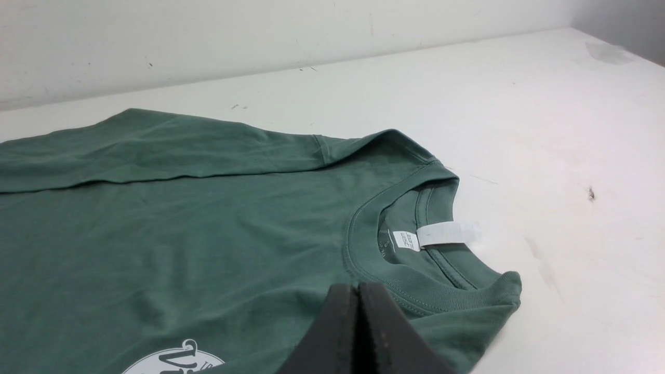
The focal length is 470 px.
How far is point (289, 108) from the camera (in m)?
0.61
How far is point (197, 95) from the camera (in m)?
0.68
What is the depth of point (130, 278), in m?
0.36
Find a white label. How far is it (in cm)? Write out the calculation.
Position in the image: (444, 232)
Opposite edges: (417, 236), (479, 229)
Size in pixels = sqrt((479 - 417)**2 + (236 - 229)**2) = 62 px
Physical size ~ 4.9 cm
Distance = focal length * physical size / size in pixels = 470 * 4.9 / 62 = 37.1 cm
